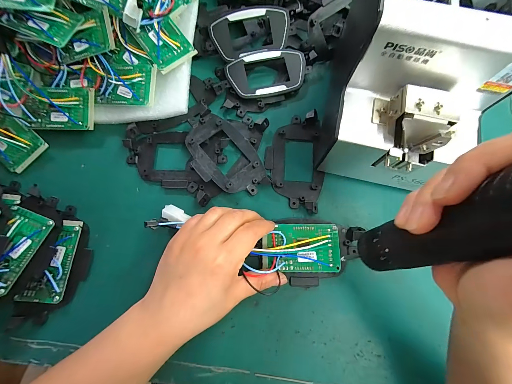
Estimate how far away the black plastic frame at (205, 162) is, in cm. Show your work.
Opposite edges: (194, 125), (255, 193)
True span ≈ 10.7 cm
Apparent span = √((255 − 194)² + (193 − 125)²) = 91 px
Focal length ≈ 240 px
Depth = focal length × true span / apparent span = 240 × 10.7 / 91 = 28.2 cm
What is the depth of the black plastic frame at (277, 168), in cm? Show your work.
Opposite edges: (299, 116), (308, 212)
True span ≈ 11.4 cm
Apparent span = √((308 − 299)² + (212 − 116)²) = 96 px
Depth = focal length × true span / apparent span = 240 × 11.4 / 96 = 28.5 cm
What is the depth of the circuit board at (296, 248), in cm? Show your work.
Opposite edges: (250, 253), (340, 254)
True span ≈ 9.4 cm
Apparent span = √((340 − 250)² + (254 − 253)²) = 90 px
Depth = focal length × true span / apparent span = 240 × 9.4 / 90 = 25.1 cm
